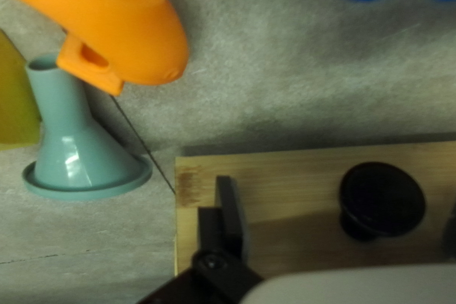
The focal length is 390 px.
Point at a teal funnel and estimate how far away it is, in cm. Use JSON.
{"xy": [73, 144], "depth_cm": 14.4}
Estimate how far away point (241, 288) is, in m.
0.096
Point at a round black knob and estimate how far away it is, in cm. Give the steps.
Position in the image: (381, 198)
Opposite edges: (340, 206), (423, 192)
Apparent span = sqrt((423 - 340)^2 + (206 - 192)^2) = 84 px
True span ≈ 3.4 cm
Depth = focal length * true span / apparent span = 390 * 3.4 / 84 = 15.8 cm
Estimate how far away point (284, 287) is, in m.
0.078
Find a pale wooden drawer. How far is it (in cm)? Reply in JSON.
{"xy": [284, 171], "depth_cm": 17.7}
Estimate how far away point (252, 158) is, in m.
0.181
